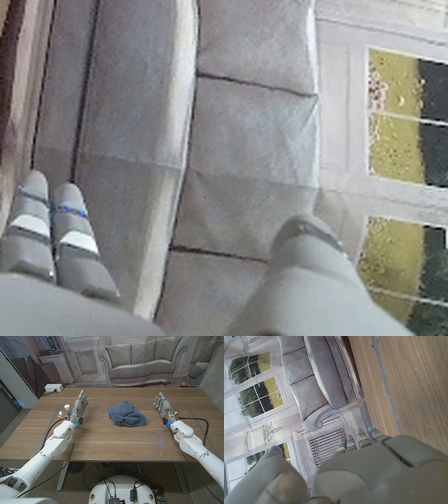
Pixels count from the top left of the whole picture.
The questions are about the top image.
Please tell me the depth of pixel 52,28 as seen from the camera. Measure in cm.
approximately 49.7 cm

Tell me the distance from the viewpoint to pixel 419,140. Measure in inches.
approximately 24.5 in

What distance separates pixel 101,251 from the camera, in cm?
approximately 50.2 cm

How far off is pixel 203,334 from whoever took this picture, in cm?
approximately 56.5 cm

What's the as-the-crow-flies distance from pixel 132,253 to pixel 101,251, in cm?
approximately 3.7 cm

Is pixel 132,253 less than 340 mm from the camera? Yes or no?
no

